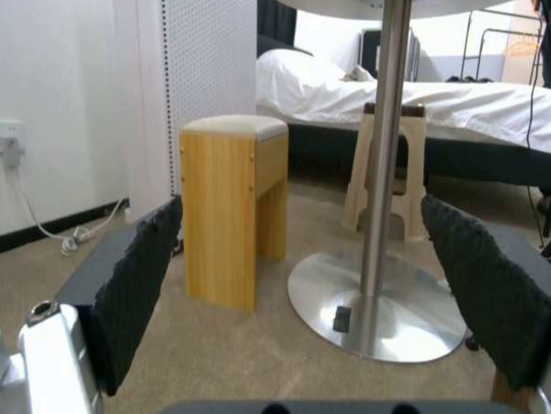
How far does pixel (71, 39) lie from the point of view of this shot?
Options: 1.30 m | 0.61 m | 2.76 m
1.30 m
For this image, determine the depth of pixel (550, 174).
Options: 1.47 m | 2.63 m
1.47 m
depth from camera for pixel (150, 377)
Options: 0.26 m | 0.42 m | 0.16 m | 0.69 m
0.69 m
